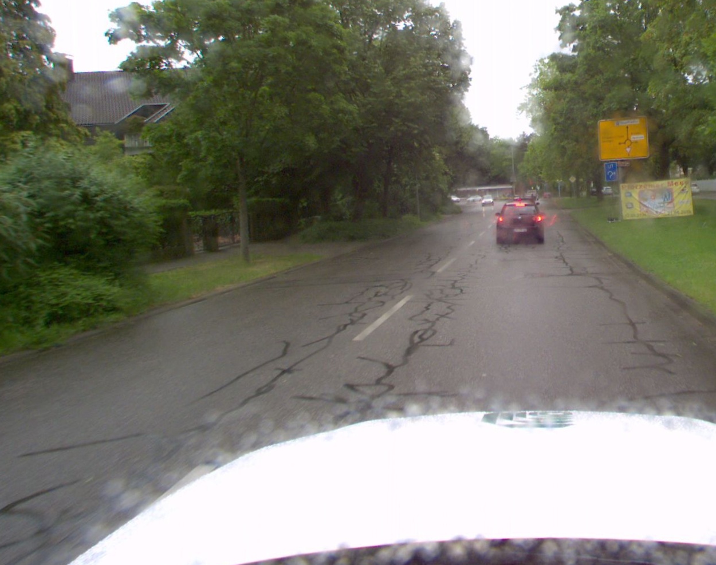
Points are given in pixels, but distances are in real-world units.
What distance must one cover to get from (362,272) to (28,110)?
14.1 meters

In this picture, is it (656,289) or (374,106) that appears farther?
(374,106)

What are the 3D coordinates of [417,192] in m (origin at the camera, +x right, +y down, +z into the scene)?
(4.21, -6.07, 38.57)

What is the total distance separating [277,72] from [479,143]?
49.1 m

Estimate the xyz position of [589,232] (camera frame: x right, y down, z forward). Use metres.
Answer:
(9.65, -1.92, 21.76)

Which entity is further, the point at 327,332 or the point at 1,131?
the point at 1,131

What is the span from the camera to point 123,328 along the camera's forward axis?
982cm

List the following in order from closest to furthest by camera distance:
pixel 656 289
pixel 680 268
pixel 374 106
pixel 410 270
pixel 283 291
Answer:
pixel 656 289 → pixel 680 268 → pixel 283 291 → pixel 410 270 → pixel 374 106

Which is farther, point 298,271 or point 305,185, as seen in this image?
point 305,185

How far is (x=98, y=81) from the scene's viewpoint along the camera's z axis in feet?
149

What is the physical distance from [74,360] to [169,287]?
3367mm

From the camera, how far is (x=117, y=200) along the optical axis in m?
10.2

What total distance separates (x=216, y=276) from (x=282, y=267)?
1.81m

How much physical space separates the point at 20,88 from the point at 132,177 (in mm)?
13311

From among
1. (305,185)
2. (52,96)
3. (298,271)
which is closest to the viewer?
(298,271)

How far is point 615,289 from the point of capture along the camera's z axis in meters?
8.90

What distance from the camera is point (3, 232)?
8.09 metres

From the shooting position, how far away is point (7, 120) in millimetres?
21195

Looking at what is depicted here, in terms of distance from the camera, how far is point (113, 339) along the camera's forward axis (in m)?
8.80

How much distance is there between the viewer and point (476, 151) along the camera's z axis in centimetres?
5252

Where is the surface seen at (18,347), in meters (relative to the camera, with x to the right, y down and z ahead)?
(-3.88, 0.67, 8.39)

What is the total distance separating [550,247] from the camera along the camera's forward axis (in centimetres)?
1714

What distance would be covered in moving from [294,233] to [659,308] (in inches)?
948
